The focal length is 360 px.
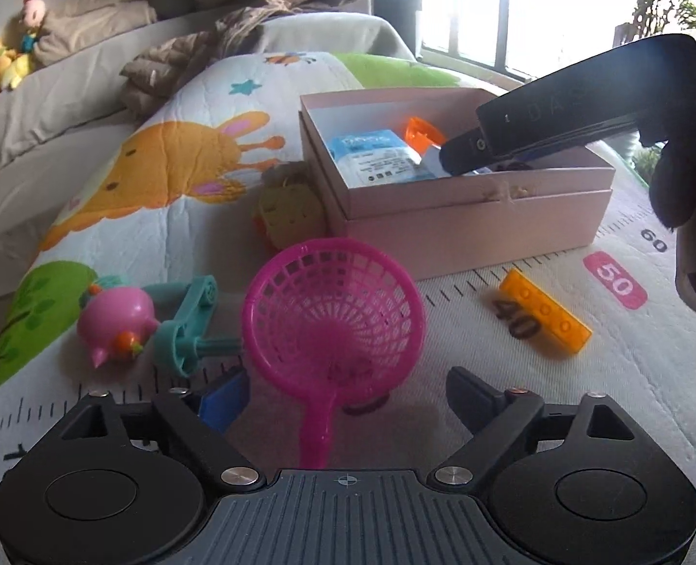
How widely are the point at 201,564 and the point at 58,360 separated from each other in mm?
211

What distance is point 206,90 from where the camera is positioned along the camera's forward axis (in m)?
0.439

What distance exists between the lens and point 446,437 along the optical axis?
0.148 metres

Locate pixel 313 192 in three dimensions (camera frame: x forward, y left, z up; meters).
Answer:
(0.251, 0.024, 0.063)

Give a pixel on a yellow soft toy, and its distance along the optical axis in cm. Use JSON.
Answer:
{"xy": [292, 210], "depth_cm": 23.9}

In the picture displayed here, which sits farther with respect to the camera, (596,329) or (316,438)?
(596,329)

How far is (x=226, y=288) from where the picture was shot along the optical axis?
0.222 meters

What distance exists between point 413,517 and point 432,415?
11.3 cm

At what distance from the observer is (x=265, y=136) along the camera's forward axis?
0.385 meters

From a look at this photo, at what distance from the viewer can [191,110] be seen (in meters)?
0.407

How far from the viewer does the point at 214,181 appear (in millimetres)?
330

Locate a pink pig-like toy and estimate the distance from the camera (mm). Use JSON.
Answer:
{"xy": [117, 321], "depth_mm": 164}

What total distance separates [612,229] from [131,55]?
1.324 metres

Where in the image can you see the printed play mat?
[438,391]

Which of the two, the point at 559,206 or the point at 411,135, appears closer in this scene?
the point at 559,206

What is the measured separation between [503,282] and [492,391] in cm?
11.1

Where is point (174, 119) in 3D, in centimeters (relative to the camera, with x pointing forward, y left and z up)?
(39.9, 22.3, 21.1)

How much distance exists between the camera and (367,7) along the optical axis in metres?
0.767

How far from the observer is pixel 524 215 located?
0.197 m

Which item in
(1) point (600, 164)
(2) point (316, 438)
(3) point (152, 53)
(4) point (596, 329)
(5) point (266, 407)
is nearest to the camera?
(2) point (316, 438)

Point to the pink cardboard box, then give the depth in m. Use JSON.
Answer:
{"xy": [466, 225], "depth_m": 0.194}
